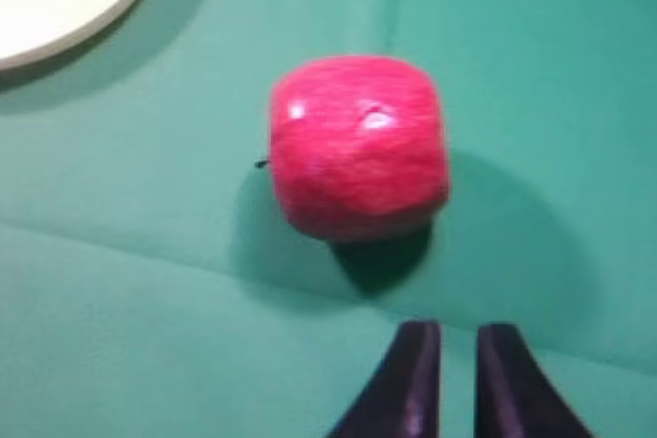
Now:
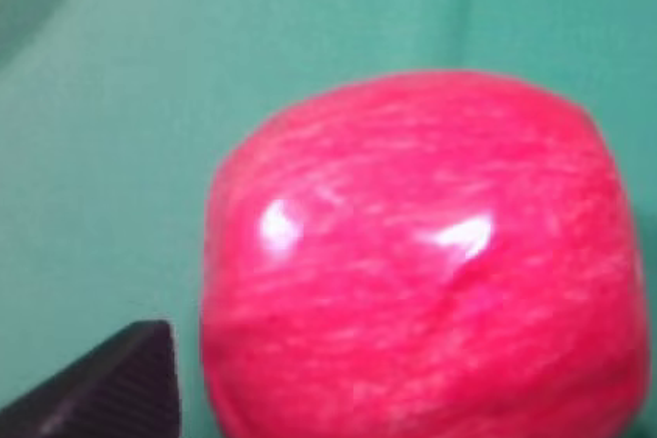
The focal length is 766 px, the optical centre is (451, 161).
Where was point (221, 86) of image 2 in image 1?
[257, 83]
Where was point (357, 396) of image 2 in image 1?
[329, 145]
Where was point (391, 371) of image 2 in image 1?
[342, 138]
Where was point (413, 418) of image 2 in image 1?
[349, 155]
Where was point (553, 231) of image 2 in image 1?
[405, 99]
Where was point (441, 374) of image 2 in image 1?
[359, 141]
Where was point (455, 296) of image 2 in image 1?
[367, 115]
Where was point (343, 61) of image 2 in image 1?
hidden
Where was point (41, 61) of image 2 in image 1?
[161, 65]
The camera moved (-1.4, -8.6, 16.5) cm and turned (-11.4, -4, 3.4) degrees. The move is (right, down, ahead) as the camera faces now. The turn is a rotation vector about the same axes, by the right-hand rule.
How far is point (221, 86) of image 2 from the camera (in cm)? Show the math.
Match in image 1: (257, 83)
Lens distortion: small
Without the rotation = (257, 83) rotated by (11.4, 4, -3.4) degrees = (298, -63)
Shift in y = -63 - 86 = -149 px
Pixels from centre = -63 - 161 = -224 px
Depth = (focal length * move down - pixels from centre * move ahead) / shift = (766 * (-8.6) - (-224) * 16.5) / (-149) = (-6587.6 - (-3696)) / (-149) = -2891.6 / (-149) = 19.4 cm
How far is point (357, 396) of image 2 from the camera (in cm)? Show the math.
Match in image 1: (329, 145)
Lens distortion: small
Without the rotation = (329, 145) rotated by (11.4, 4, -3.4) degrees = (376, -3)
Shift in y = -3 - 396 = -399 px
Pixels from centre = -3 - 161 = -164 px
Depth = (focal length * move down - pixels from centre * move ahead) / shift = (766 * (-8.6) - (-164) * 16.5) / (-399) = (-6587.6 - (-2706)) / (-399) = -3881.6 / (-399) = 9.7 cm
